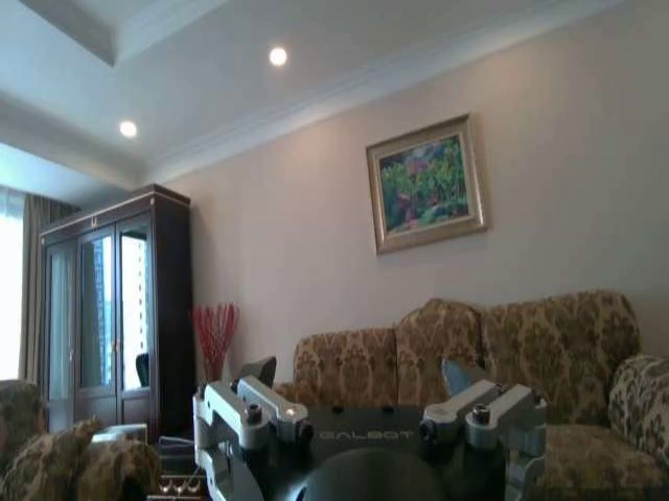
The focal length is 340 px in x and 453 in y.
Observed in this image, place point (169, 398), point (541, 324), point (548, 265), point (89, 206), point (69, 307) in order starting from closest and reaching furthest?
point (541, 324), point (548, 265), point (169, 398), point (69, 307), point (89, 206)

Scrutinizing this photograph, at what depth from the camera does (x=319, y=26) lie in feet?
7.761

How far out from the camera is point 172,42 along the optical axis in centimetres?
230.0

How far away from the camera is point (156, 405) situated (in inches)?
106.83

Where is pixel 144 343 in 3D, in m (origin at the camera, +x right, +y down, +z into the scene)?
(-1.647, 0.563, 2.867)

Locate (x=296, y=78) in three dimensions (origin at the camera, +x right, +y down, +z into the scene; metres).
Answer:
(-0.346, -1.091, 2.782)

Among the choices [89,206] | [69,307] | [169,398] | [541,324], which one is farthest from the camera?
[89,206]

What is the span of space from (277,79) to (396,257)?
57.06 inches

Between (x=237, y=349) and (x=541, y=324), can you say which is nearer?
(x=541, y=324)

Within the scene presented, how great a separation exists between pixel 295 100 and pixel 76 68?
62.50 inches

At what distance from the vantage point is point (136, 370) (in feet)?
9.364

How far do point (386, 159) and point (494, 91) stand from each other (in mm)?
849

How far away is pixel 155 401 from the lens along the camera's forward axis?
2.721 metres

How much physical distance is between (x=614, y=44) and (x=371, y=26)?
1.585m

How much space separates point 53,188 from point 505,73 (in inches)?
162.64

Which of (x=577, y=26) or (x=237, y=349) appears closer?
(x=577, y=26)

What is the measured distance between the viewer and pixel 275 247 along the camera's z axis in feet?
9.672

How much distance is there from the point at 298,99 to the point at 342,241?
1040mm

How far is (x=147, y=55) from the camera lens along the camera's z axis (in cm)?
236.4

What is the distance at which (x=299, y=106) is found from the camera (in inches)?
118.00

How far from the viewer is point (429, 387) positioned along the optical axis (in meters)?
2.063

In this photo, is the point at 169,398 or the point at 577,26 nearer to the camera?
the point at 577,26

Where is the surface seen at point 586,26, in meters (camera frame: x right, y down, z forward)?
(1.669, -1.156, 2.268)
